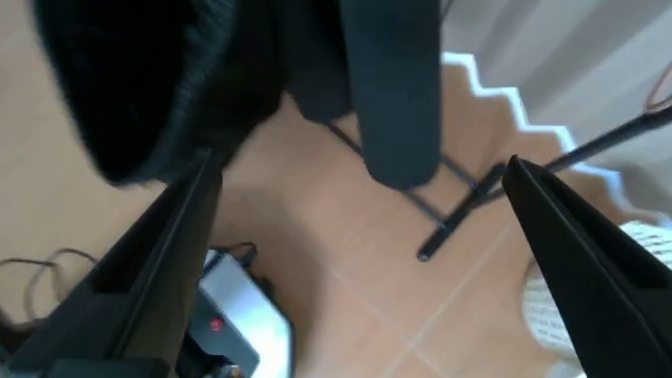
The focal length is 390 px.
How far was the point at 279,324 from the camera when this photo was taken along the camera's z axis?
35.14 inches

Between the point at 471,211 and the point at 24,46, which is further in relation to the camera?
the point at 24,46

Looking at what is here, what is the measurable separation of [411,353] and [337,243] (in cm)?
38.1

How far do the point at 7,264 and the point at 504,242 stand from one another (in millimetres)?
1477

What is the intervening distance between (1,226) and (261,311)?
885 mm

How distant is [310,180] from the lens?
47.89 inches

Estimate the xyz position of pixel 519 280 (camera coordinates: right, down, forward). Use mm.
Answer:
(546, 273, 1156)

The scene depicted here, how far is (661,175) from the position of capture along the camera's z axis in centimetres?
104.3

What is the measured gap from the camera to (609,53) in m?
0.85

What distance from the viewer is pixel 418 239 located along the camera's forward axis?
1.18m

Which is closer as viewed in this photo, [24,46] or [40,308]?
[40,308]

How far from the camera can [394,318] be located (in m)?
1.14

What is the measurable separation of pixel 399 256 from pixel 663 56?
0.78 metres

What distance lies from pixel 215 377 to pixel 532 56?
45.91 inches

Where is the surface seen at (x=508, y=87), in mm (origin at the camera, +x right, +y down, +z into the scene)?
(554, -325, 1245)

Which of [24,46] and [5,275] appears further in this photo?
[24,46]

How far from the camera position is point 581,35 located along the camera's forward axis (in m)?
0.91

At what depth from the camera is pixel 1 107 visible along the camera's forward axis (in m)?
1.23

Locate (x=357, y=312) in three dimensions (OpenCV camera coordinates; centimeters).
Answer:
(6.3, 36.2, 113.7)

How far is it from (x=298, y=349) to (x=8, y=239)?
92.1 cm

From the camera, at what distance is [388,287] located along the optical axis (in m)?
1.15
